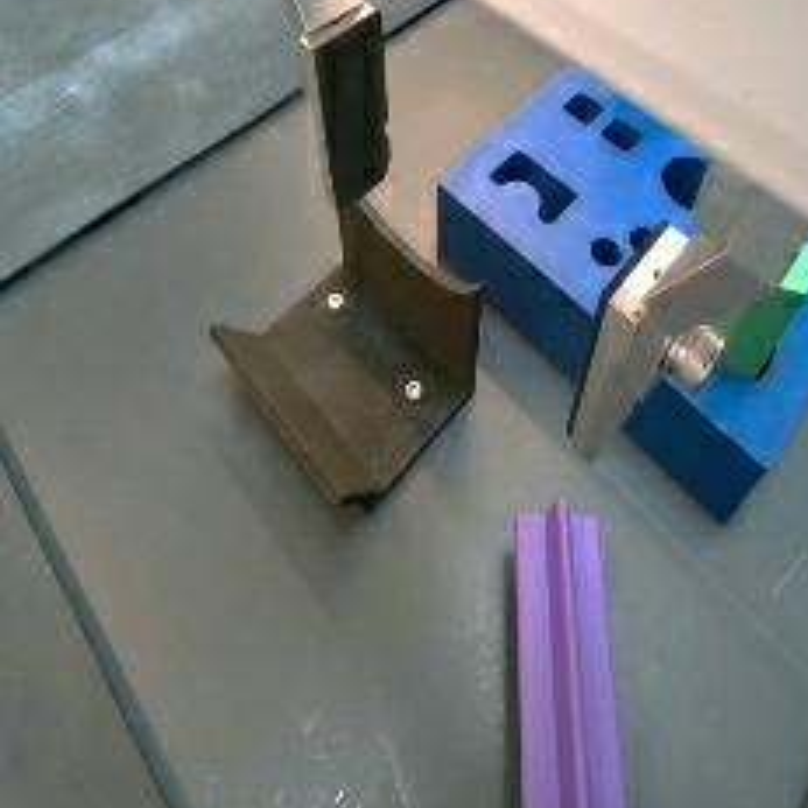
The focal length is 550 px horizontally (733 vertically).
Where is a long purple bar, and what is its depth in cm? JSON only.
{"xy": [575, 788], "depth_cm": 21.6}
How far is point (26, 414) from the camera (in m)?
0.335
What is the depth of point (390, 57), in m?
0.503
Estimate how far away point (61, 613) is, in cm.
27.0
